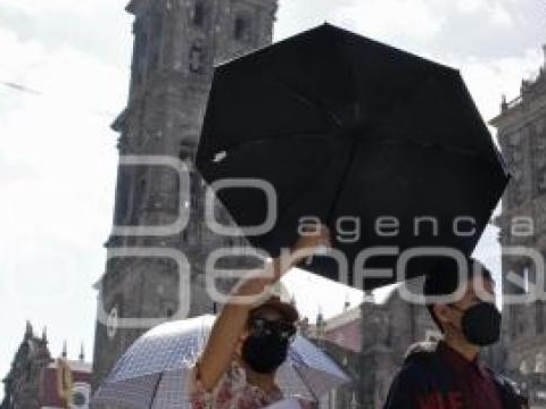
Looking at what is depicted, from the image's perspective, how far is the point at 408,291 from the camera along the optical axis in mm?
6080

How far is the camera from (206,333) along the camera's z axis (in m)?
5.91

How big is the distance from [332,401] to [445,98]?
3180 centimetres

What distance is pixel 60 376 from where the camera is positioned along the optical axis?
196 inches

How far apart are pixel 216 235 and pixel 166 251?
1.88m

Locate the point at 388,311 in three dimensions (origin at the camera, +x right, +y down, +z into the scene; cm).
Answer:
(430, 400, 3632)

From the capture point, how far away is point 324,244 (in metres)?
3.25

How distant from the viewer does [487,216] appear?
162 inches

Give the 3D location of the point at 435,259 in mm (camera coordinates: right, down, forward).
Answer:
(613, 208, 3690)

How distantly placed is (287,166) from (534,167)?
41.0m

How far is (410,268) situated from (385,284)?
0.26 metres

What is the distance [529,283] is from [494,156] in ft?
131

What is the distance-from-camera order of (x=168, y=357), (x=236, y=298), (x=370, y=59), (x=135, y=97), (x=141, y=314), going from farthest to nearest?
(x=135, y=97)
(x=141, y=314)
(x=168, y=357)
(x=370, y=59)
(x=236, y=298)

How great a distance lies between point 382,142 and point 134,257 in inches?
1127

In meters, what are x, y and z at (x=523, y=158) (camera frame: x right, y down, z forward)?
(11.29, -2.08, 43.80)

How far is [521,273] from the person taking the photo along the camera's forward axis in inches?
1685

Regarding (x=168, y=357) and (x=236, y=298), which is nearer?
(x=236, y=298)

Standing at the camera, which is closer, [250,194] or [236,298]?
[236,298]

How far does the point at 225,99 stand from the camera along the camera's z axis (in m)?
3.97

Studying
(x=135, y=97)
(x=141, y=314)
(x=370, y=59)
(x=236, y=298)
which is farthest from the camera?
(x=135, y=97)

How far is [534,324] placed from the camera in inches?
1623

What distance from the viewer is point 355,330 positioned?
44.2 metres

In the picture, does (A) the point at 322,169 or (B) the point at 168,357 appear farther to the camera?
(B) the point at 168,357
